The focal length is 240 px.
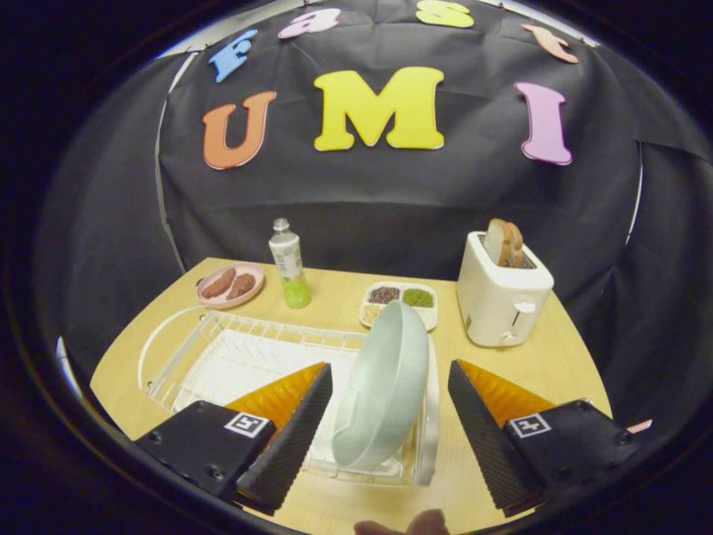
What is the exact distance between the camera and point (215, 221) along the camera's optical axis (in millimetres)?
759

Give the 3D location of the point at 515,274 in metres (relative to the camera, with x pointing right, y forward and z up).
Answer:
(0.250, 0.319, -0.012)

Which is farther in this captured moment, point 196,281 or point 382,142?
point 196,281

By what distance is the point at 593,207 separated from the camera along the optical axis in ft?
1.428

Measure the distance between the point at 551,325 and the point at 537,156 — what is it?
1.696 ft

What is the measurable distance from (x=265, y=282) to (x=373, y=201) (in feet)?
1.315

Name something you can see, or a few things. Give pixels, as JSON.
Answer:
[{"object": "pale green plate", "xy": [385, 386]}, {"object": "clear plastic dish rack", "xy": [224, 357]}]

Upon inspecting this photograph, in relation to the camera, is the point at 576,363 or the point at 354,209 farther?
the point at 354,209

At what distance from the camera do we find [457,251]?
645 mm

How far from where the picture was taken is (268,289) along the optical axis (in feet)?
2.060

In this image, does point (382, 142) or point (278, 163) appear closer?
point (382, 142)

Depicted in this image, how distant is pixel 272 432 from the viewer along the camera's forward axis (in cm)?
6.6

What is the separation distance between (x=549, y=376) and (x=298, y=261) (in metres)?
0.565

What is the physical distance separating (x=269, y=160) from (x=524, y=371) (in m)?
0.870

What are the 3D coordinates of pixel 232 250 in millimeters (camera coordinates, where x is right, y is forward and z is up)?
(-473, 813, 73)

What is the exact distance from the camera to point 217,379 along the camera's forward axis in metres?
0.335

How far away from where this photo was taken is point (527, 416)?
54 mm

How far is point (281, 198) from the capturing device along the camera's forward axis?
67.9cm
